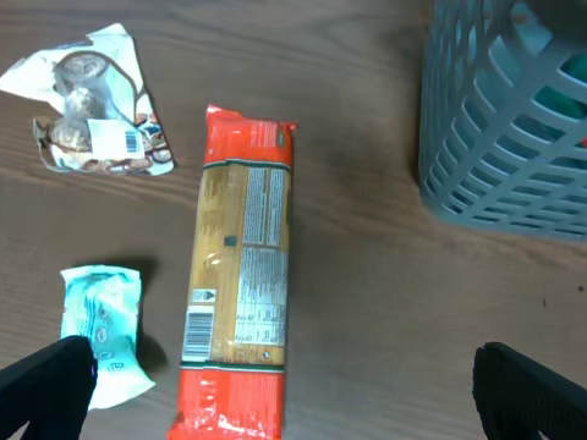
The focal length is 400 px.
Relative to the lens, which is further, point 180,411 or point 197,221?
point 197,221

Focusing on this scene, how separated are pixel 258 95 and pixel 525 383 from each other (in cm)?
41.3

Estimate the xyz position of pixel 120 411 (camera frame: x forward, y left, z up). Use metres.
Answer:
(0.327, 0.145, -0.161)

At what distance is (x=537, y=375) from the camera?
0.239 ft

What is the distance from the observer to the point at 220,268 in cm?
34.1

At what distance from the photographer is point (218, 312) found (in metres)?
0.326

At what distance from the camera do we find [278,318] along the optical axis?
13.01 inches

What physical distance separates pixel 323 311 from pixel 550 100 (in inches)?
9.43

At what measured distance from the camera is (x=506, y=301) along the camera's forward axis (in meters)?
0.367

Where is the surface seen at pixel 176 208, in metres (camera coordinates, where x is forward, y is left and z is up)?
(0.392, 0.116, 0.012)

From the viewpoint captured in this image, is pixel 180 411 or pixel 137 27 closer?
pixel 180 411

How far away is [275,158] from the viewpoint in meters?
0.377

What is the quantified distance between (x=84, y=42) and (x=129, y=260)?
263mm

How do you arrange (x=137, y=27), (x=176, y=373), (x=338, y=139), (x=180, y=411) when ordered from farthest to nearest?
1. (x=137, y=27)
2. (x=338, y=139)
3. (x=176, y=373)
4. (x=180, y=411)

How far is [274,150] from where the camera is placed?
37.9cm

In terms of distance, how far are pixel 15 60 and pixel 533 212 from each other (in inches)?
22.16

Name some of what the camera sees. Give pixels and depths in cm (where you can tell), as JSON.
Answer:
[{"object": "crumpled clear wrapper", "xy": [86, 104]}, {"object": "small teal packet", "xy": [104, 330], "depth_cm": 32.0}]

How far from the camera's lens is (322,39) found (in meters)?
0.474
